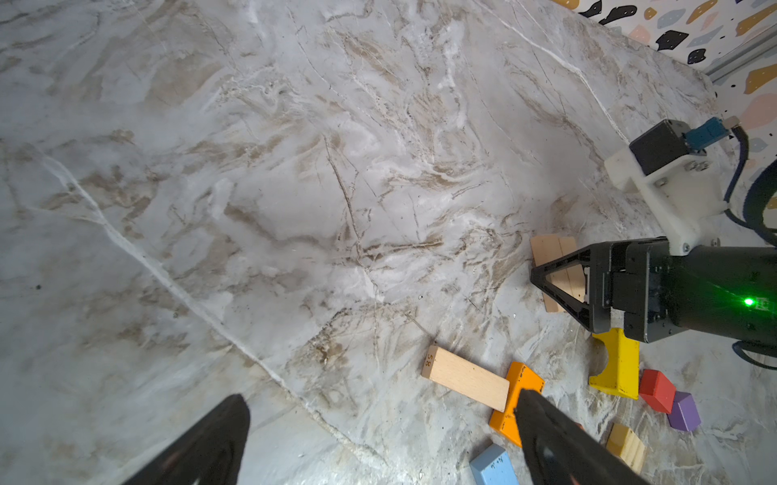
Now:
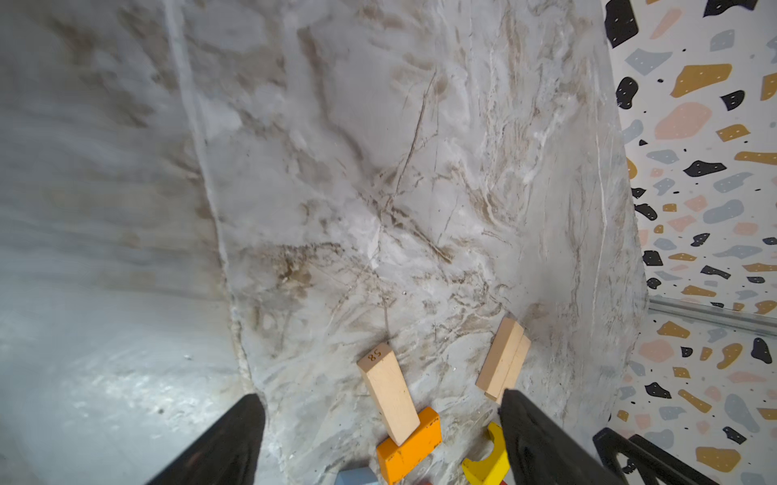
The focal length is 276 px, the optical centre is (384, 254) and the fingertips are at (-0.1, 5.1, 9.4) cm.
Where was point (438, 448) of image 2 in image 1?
[551, 388]
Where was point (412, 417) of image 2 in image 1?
[498, 382]
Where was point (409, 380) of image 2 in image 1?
[477, 356]
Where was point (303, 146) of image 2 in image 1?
[276, 271]
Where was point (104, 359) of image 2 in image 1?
out of view
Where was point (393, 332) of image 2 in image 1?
[433, 331]
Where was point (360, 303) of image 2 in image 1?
[391, 332]
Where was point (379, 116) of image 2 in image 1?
[308, 204]
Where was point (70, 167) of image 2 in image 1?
[171, 398]
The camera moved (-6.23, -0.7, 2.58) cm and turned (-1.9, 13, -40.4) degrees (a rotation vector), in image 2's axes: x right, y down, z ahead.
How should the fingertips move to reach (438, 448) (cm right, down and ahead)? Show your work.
Match in image 1: (551, 388)
Lens distortion: small, but non-square pixels can throw off triangulation
Depth ≈ 26.7 cm
Right of the camera ≈ 5.2 cm
Down from the camera ≈ 17.6 cm
From the fingertips = (right, down, depth) - fingertips = (5.2, 17.6, 26.7) - (-0.1, 5.1, 9.4) = (5.3, 12.5, 17.3) cm
Between the fingers? no
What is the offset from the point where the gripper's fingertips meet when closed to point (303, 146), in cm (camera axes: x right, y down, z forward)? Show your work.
Match in image 1: (276, 271)
Lens distortion: small
With the camera's turn undone = (276, 271) rotated by (1.9, -13, 40.4) degrees = (221, 158)
Shift in x = 221 - 303 = -82 px
Pixels from centre = 221 - 384 = -163 px
Depth = (focal length · move right - pixels from centre · move ahead) / shift = (276 · (-6.23) - (-163) · 2.58) / (-82) = (-1719.48 - (-420.54)) / (-82) = -1298.94 / (-82) = 15.8 cm
Right of the camera ≈ -4.7 cm
Down from the camera ≈ -5.8 cm
From the fingertips = (right, down, depth) - fingertips = (-4.7, -5.8, 15.8) - (-0.1, 5.1, 9.4) = (-4.6, -10.9, 6.4) cm
Between the fingers? no
